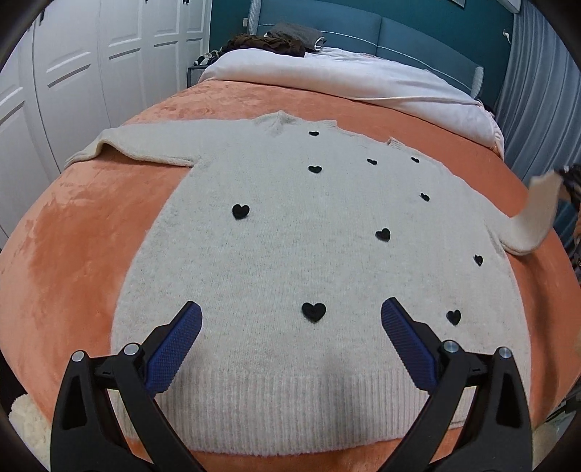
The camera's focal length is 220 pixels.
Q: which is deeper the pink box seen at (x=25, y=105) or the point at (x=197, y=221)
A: can't see any pink box
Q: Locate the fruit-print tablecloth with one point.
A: not visible
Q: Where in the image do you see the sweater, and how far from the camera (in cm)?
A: (x=309, y=254), 21.4 centimetres
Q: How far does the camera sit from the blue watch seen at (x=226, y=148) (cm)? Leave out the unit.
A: blue watch not found
